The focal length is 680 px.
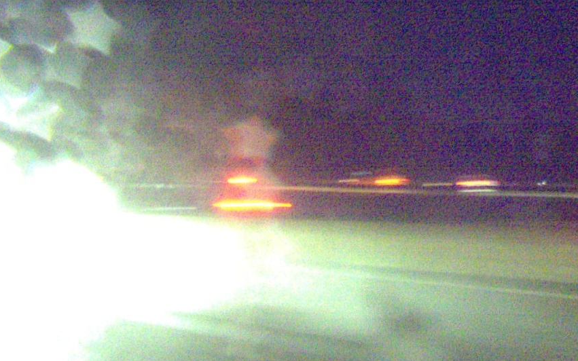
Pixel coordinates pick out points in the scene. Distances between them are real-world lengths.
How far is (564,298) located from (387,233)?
12.3 ft

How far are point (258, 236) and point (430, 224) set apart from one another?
4.13 m

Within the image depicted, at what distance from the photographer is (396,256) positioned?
12040 mm

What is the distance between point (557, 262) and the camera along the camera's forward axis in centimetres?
1012

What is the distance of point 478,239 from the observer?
11052 millimetres

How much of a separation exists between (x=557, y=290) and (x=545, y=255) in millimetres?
605

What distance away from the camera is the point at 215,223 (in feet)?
51.0

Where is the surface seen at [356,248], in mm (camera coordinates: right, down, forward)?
(1262, 1233, 12706)

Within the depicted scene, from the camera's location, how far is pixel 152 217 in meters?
17.1

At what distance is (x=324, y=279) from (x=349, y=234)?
1.00 meters

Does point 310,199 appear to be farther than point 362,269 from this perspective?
Yes

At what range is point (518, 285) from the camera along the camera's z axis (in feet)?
33.7

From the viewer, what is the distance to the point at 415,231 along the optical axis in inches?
468

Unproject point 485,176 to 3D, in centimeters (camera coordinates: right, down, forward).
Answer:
(1421, -31, 4875)

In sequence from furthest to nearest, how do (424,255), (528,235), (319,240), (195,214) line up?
(195,214) → (319,240) → (424,255) → (528,235)

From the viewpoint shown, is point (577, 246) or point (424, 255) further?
point (424, 255)

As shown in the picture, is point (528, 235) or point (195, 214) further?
point (195, 214)

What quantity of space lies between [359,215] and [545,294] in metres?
6.84

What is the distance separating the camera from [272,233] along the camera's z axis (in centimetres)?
1425

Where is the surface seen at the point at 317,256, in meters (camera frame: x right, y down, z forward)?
(0.55, 1.44, 13.17)

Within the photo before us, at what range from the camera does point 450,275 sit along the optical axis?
1110 centimetres

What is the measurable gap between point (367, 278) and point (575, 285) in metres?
3.37

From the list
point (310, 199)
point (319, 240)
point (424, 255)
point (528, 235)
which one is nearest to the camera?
point (528, 235)
